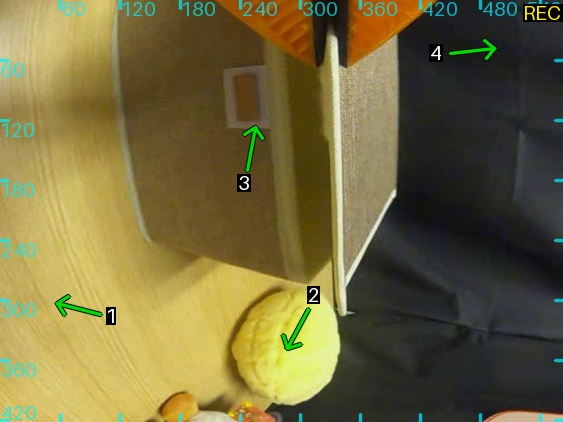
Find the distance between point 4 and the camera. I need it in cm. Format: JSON {"value_cm": 62.8}
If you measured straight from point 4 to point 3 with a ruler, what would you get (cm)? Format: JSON {"value_cm": 73.5}
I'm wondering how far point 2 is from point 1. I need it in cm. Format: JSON {"value_cm": 26.2}
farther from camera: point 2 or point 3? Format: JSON {"value": "point 2"}
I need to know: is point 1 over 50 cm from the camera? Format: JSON {"value": false}
